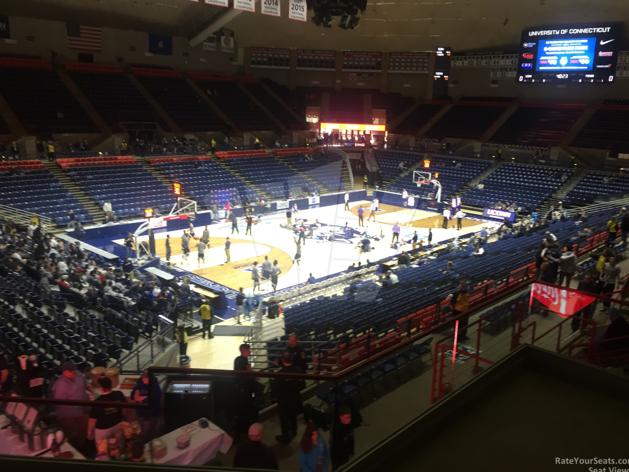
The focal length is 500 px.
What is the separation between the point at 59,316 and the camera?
11.3 m

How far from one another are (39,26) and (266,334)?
3135 cm

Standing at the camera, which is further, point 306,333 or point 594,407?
point 306,333

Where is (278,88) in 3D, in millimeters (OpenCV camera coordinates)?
(-3309, -13511, 45615)

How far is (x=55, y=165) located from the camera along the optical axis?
91.4ft

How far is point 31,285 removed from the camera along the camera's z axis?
12957 millimetres

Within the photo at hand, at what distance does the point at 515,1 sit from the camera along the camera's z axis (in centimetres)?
3083

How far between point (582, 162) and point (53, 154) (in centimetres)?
3338

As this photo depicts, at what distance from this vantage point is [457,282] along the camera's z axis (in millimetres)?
13888

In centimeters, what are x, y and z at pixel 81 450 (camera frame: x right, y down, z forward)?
(-218, 201, 469)

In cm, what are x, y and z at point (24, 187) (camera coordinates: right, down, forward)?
(-1420, -235, 2440)

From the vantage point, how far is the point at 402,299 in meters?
12.9

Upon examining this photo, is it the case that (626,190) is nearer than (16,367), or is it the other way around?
(16,367)

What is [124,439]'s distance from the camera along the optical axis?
448 centimetres

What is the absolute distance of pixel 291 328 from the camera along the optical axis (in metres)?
11.5

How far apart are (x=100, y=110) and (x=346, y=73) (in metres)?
22.8

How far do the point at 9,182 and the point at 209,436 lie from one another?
952 inches

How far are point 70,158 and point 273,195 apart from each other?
12180 mm

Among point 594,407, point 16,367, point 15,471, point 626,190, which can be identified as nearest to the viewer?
point 15,471

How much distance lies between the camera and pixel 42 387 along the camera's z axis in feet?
23.8

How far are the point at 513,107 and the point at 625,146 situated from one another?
1050 cm

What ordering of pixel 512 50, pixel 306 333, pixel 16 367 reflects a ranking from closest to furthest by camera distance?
pixel 16 367 < pixel 306 333 < pixel 512 50
